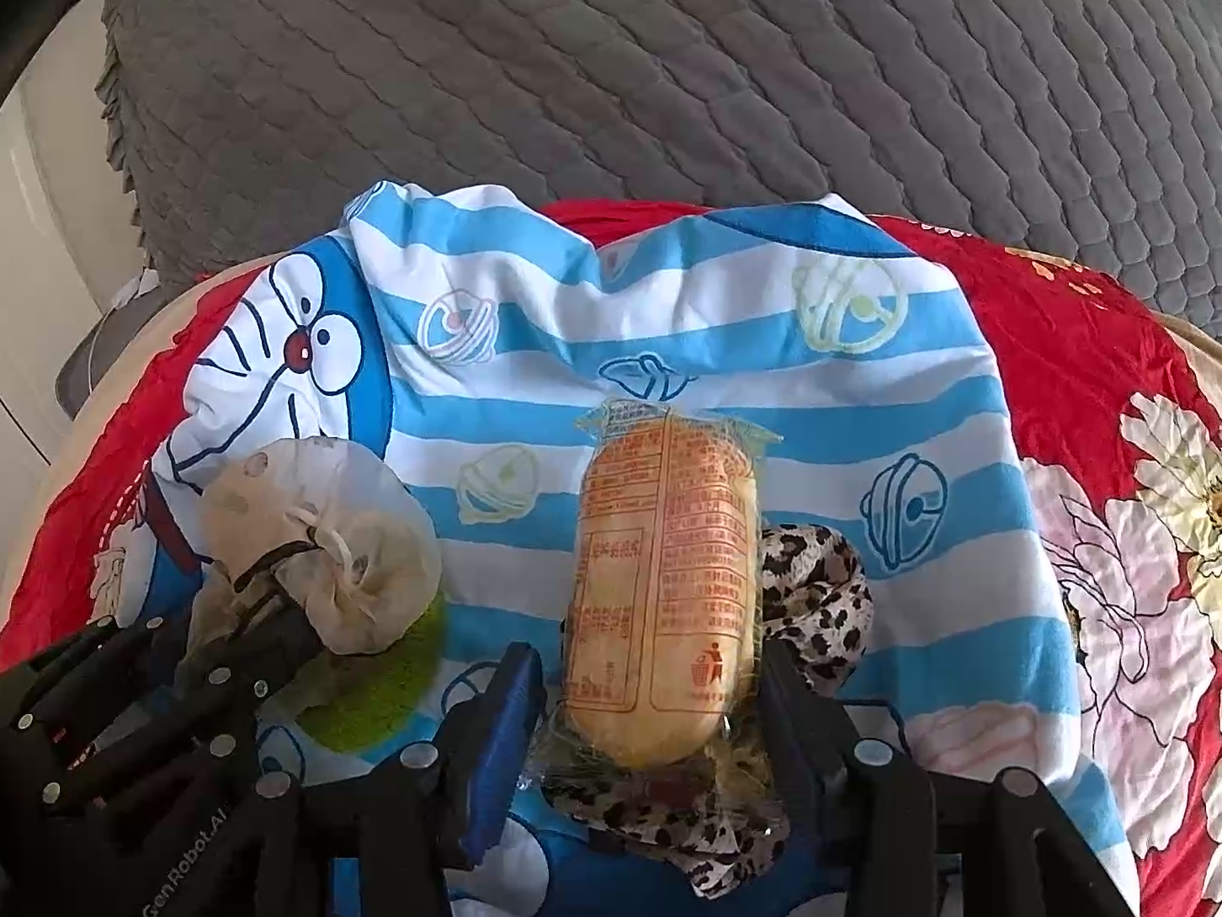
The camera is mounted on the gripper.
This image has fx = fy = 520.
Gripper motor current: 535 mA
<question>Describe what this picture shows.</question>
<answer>A gripper is positioned around a wrapped, bread-like item above a blue and white striped cartoon cloth, with scrunchies nearby.</answer>
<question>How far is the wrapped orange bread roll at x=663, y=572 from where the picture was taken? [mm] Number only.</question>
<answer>104</answer>
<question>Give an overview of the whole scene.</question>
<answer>A blue and white striped cloth with a cartoon face and bell designs lies over a red floral fabric, with a grey quilted surface behind it. A packaged, bread-like item sits between the gripper's jaws, next to a leopard-print scrunchie. On the left, a cream-coloured scrunchie is by a second dark gripper, near something green.</answer>
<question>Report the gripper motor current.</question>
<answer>535 mA</answer>
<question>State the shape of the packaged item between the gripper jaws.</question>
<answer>It is oblong with rounded ends.</answer>
